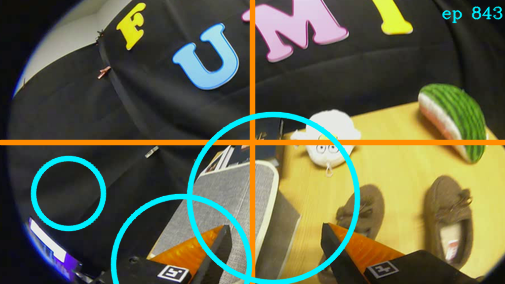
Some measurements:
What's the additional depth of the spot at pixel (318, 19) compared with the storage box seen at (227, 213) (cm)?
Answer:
25.0 cm, approximately.
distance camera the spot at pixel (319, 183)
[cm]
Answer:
The spot at pixel (319, 183) sits about 44.7 cm away.
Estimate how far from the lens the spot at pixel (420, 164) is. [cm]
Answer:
Somewhere near 29.6 cm.
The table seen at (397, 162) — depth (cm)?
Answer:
Close to 34.7 cm.
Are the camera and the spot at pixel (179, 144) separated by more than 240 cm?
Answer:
nope
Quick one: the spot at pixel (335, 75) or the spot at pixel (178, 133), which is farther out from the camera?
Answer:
The spot at pixel (178, 133) sits farther back.
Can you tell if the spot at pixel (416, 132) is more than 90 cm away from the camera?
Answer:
nope
